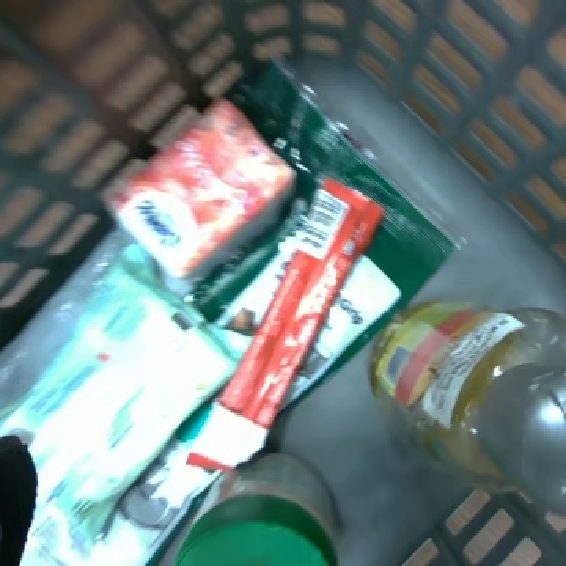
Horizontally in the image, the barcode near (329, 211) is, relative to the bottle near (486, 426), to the left.
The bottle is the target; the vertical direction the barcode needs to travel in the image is down.
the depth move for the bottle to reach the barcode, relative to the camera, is farther
